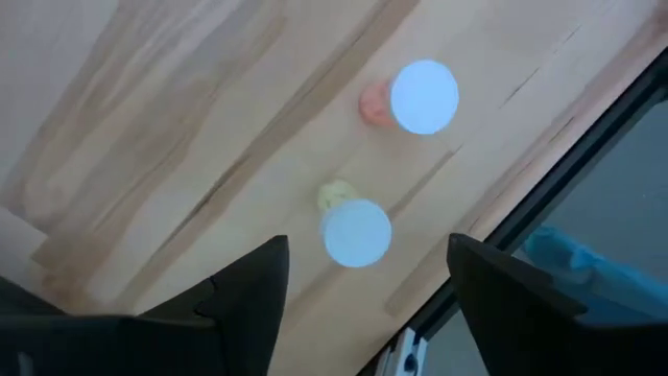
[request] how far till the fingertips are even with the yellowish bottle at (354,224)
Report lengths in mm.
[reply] About 39 millimetres, forward only.
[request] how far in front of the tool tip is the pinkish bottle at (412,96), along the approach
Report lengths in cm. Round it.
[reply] Looks like 3 centimetres.
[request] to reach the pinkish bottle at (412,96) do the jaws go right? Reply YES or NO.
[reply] YES
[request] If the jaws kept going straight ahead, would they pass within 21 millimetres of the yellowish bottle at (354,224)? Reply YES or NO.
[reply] YES
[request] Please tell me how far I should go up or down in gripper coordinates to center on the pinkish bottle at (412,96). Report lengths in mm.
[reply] It's 46 millimetres up.
